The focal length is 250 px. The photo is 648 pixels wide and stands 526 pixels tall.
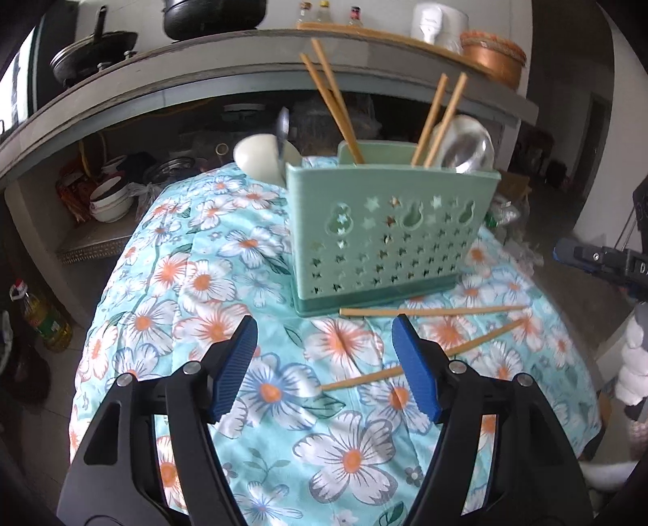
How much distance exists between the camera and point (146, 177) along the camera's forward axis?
60.3 cm

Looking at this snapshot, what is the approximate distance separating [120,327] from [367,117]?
637mm

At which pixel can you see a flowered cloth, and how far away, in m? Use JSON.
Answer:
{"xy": [227, 291], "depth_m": 0.222}

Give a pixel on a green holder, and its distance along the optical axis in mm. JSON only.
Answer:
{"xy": [389, 239], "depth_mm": 193}

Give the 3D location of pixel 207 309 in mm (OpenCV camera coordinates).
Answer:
(-103, 46, 198)

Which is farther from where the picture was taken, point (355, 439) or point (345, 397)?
point (345, 397)

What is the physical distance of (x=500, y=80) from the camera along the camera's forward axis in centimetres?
41.1

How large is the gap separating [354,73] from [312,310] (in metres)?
0.413

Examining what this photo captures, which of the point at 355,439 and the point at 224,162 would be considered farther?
the point at 224,162

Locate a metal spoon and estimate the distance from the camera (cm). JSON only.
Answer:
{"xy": [470, 146], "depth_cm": 17.7}

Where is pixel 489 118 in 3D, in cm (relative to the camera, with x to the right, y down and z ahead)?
(45.1, -38.3, 49.7)

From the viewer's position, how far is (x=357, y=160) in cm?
19.3

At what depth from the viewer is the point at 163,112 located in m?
0.649

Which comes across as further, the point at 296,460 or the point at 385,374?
the point at 385,374

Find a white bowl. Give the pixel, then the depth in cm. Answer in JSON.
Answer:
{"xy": [259, 156], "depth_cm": 17.8}

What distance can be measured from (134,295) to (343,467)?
254 mm

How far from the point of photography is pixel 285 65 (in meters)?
0.318

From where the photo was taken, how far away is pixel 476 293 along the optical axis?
0.811 ft

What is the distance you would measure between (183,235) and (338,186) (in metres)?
0.229

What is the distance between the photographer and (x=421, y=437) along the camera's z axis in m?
0.138

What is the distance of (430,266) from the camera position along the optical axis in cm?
22.7
